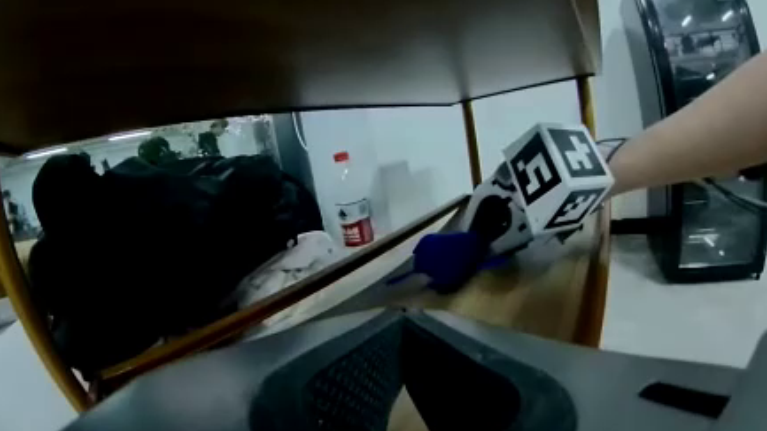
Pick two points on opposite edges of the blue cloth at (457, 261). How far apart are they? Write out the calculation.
Physical size: about 8.7 cm
Edge pixels: (413, 261), (484, 261)
Size in pixels = 484 - 413 = 71 px
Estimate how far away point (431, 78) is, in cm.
25.9
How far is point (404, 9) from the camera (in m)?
0.100
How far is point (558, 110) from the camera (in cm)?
105.5
